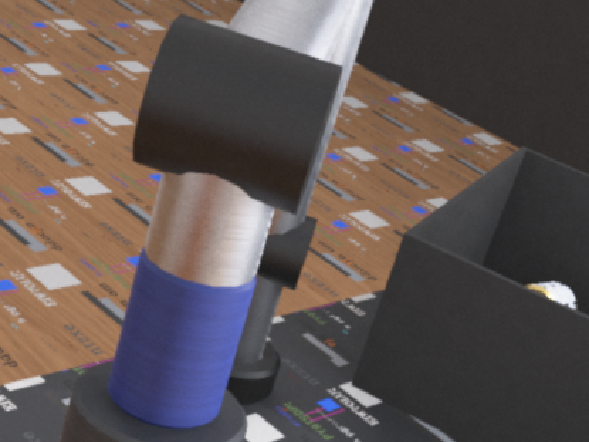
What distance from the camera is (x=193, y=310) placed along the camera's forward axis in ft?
1.772

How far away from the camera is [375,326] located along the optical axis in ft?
3.875

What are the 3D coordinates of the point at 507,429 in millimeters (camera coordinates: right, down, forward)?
(198, 195, 1147)

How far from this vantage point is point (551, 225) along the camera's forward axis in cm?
149.1

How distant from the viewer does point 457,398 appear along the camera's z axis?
116.2 centimetres

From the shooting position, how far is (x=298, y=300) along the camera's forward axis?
286.7cm

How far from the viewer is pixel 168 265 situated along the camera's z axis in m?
0.538

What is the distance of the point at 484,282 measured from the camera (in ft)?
3.674

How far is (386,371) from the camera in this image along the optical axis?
1.188 metres

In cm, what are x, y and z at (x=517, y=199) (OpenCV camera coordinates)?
(27.1, -2.6, 150.2)

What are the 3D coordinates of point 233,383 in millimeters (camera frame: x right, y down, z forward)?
(-55, 145, 1107)

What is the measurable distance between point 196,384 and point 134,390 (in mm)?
28

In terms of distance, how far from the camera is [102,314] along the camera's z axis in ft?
8.417
